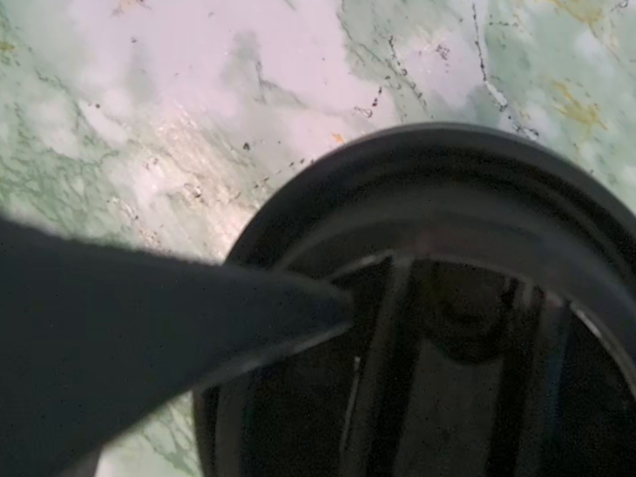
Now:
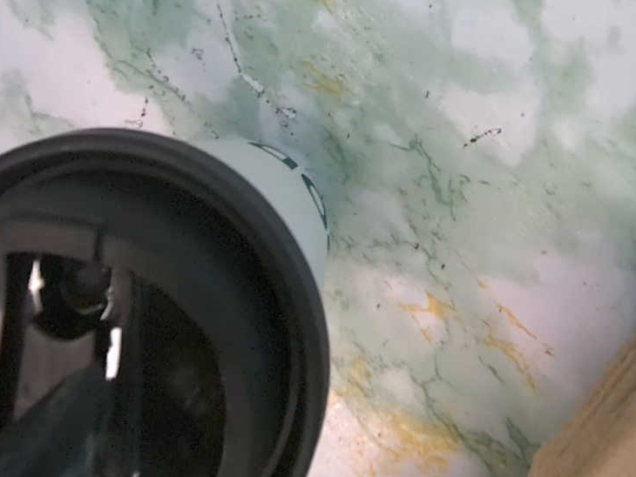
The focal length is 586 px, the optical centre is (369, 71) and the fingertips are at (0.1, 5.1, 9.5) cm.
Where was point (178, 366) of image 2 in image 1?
[589, 421]
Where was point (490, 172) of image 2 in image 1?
out of view
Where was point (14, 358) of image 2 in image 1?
[405, 373]
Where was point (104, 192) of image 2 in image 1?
[518, 204]
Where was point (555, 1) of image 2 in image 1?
out of view
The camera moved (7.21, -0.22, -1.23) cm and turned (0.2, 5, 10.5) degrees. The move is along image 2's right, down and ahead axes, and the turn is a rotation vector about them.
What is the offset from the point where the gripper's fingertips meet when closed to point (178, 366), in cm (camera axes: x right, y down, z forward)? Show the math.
Match in image 1: (589, 421)
Lens distortion: small
Corrected for the turn = (589, 421) rotated by (-0.2, -5, -10.5) degrees = (591, 372)
Parallax in x = 591 − 178 = 413 px
Pixels from centre = 591 − 369 = 222 px
Depth = (focal length × move right − pixels from centre × move ahead) ÷ parallax = (586 × 7.21 − 222 × (-1.23)) ÷ 413 = (4225.06 − (-273.06)) ÷ 413 = 4498.12 ÷ 413 = 10.9 cm
Right of the camera ≈ -3.6 cm
Down from the camera ≈ 5.1 cm
Offset = (right, down, depth) − fingertips = (-3.6, 5.1, 10.9) − (0.1, 5.1, 9.5) = (-3.7, 0.0, 1.4) cm
Between the fingers? maybe
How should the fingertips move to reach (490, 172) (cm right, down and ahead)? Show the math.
Match in image 1: out of view, so can't triangulate
Depth ≈ 22.1 cm
Right of the camera ≈ 4.6 cm
Down from the camera ≈ 3.6 cm
Offset = (right, down, depth) − fingertips = (4.6, 3.6, 22.1) − (0.1, 5.1, 9.5) = (4.5, -1.5, 12.6) cm
Between the fingers? no
